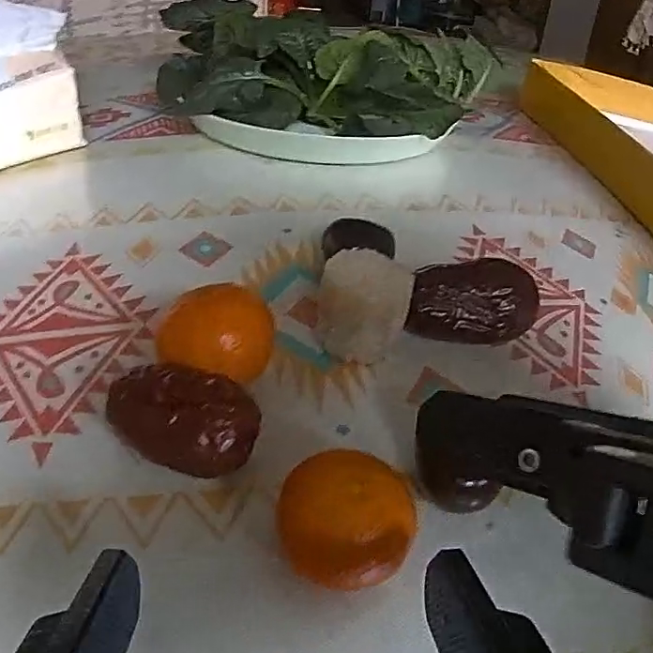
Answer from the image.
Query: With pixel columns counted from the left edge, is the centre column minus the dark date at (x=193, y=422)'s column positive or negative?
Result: positive
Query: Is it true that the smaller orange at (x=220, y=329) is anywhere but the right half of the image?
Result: yes
